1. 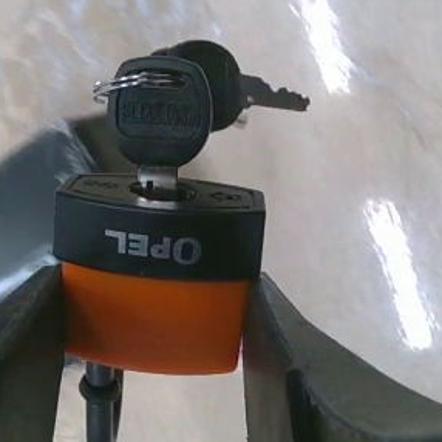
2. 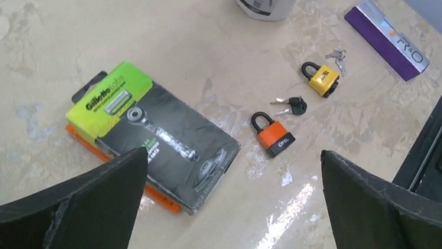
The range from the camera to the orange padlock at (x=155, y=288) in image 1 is 12.7 cm.
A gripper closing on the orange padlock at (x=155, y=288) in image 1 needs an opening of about 4.1 cm.
